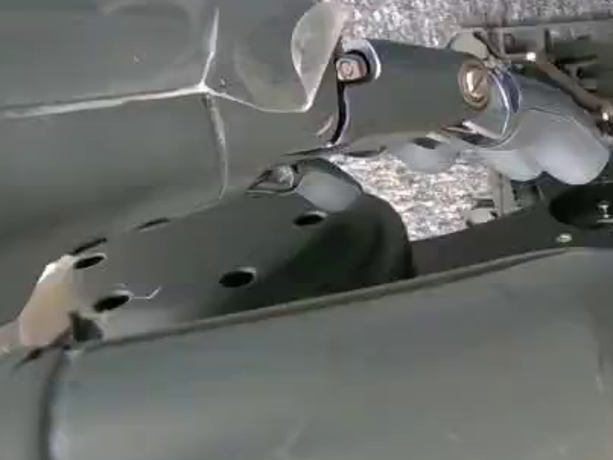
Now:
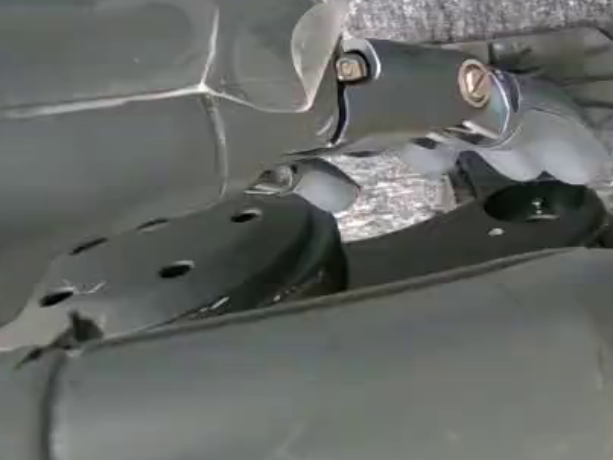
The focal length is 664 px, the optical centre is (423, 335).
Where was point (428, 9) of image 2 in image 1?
out of view
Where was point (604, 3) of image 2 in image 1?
out of view
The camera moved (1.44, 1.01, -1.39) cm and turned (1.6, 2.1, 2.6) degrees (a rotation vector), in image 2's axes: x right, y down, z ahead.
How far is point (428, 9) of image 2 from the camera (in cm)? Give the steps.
Same point in image 1: out of view, so can't triangulate
Estimated depth: about 63.5 cm
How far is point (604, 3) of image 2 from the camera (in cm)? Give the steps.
Same point in image 1: out of view, so can't triangulate
Estimated depth: about 57.7 cm
